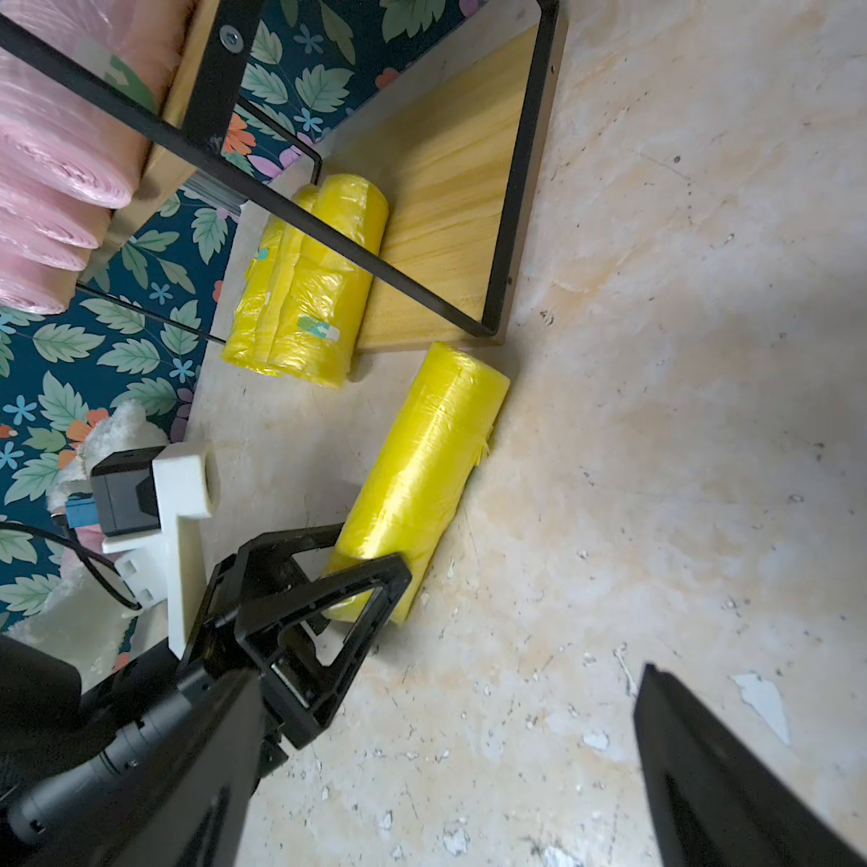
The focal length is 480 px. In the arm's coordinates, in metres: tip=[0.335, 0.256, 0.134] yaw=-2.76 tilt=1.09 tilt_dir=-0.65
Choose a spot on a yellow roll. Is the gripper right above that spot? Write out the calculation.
Yellow roll: pixel (437, 441)
Where the gripper would land: (678, 677)
Gap right in the picture ≈ -0.079 m
Gap up in the picture ≈ 0.094 m
Picture right, in the arm's axes = (cos(yaw), sin(yaw)) = (cos(-2.76), sin(-2.76)) = (-0.928, -0.372)
Picture up, in the arm's axes = (-sin(yaw), cos(yaw)) = (0.372, -0.928)
Move = gap right * picture right + gap up * picture up = -0.079 * (-0.928, -0.372) + 0.094 * (0.372, -0.928) = (0.108, -0.058) m
Target = tip + move = (0.335, 0.256) + (0.108, -0.058) = (0.443, 0.198) m
Length of the move = sqrt(0.108^2 + (-0.058)^2) = 0.123 m
Lined up (within 0.02 m)? 0.123 >= 0.02, so no
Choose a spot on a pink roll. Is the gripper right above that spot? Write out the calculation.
Pink roll: pixel (23, 284)
Where the gripper would land: (678, 677)
Gap right in the picture ≈ -0.238 m
Gap up in the picture ≈ 0.176 m
Picture right, in the arm's axes = (cos(yaw), sin(yaw)) = (cos(-2.76), sin(-2.76)) = (-0.928, -0.372)
Picture up, in the arm's axes = (-sin(yaw), cos(yaw)) = (0.372, -0.928)
Move = gap right * picture right + gap up * picture up = -0.238 * (-0.928, -0.372) + 0.176 * (0.372, -0.928) = (0.286, -0.075) m
Target = tip + move = (0.335, 0.256) + (0.286, -0.075) = (0.621, 0.181) m
Length of the move = sqrt(0.286^2 + (-0.075)^2) = 0.296 m
Lined up (within 0.02 m)? 0.296 >= 0.02, so no
